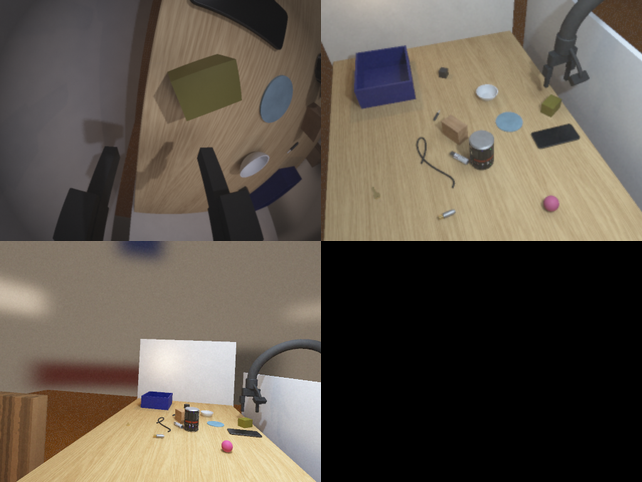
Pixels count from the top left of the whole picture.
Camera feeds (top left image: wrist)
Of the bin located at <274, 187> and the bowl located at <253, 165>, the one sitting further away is the bin.
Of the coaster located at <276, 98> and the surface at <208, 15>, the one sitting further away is the coaster located at <276, 98>.
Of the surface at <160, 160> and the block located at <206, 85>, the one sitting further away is the surface at <160, 160>.
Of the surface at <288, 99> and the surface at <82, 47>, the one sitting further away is the surface at <288, 99>.
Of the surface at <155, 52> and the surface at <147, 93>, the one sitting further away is the surface at <147, 93>.
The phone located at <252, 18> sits 9 cm from the camera.
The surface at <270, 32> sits 9 cm from the camera.
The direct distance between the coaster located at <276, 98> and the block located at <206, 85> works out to 16 cm.
